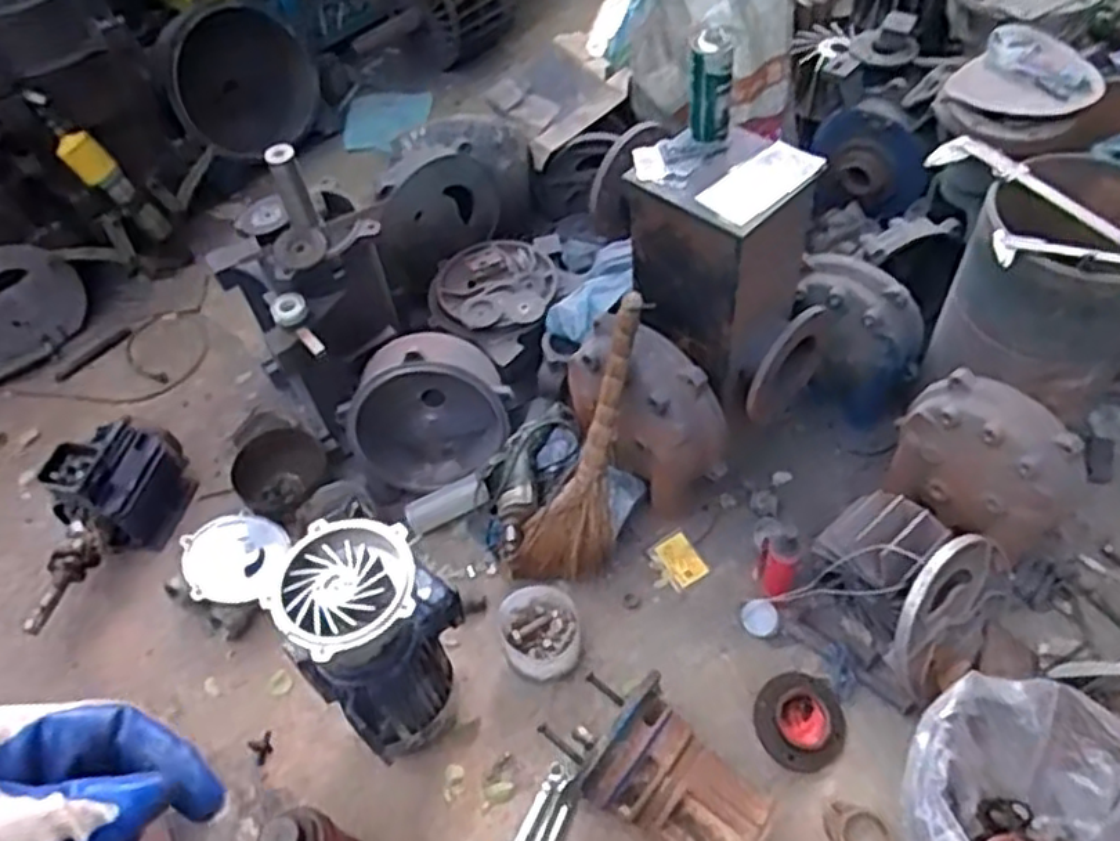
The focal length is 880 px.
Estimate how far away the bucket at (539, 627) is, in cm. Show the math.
Edges: (539, 584), (539, 682)
True span ~ 18.1 cm
Span in pixels = 682 - 584 = 98 px
Distance from the camera = focal length * true span / span in pixels = 880 * 18.1 / 98 = 162.5 cm
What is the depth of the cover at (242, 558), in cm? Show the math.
Edges: (179, 544), (291, 544)
True span ~ 21.4 cm
Span in pixels = 291 - 179 = 112 px
Distance from the camera = focal length * true span / span in pixels = 880 * 21.4 / 112 = 168.1 cm
